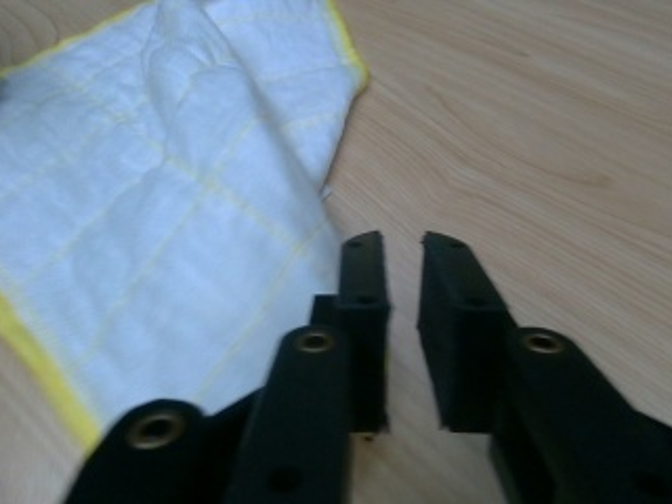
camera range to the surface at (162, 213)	19.5 centimetres.
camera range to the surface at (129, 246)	18.7 centimetres.
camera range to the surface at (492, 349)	7.6 centimetres.
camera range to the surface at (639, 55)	23.8 centimetres.
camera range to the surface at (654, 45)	24.3 centimetres.
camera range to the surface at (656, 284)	16.3 centimetres.
